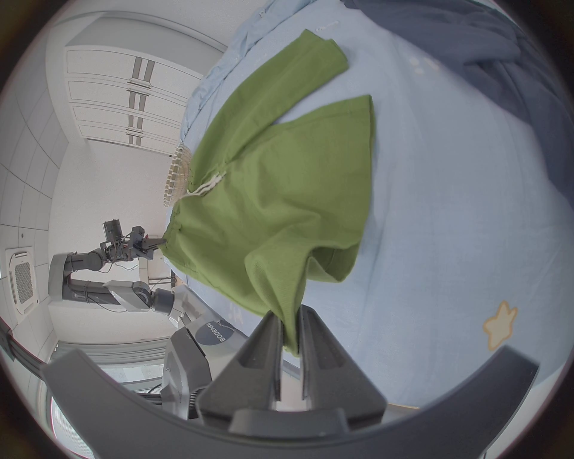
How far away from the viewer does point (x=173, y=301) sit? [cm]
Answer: Around 42.2 cm.
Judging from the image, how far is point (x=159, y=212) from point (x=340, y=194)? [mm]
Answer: Around 3564 mm.
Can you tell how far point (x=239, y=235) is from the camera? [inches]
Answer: Around 8.9 in.
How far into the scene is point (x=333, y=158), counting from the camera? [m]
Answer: Around 0.133 m.
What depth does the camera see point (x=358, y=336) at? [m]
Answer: Around 0.114 m.
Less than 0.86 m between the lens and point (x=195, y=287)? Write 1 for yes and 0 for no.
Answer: 1
